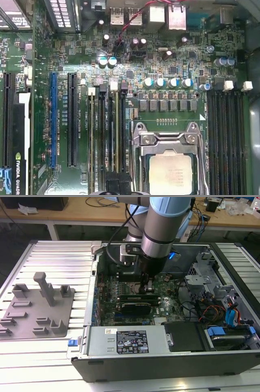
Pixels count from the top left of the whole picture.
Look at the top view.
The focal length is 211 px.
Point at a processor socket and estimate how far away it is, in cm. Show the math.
Position in the image: (168, 167)
Opposite edges: (136, 163), (202, 163)
Apparent size = 202 - 136 = 66 px
Actual size ≈ 6.9 cm
Depth = focal length · actual size / apparent size = 211 · 6.9 / 66 = 22.1 cm
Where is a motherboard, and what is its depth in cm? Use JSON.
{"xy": [84, 50], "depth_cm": 21.3}
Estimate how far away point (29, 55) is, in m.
0.147
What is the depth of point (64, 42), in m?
0.213
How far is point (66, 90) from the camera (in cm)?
21.0
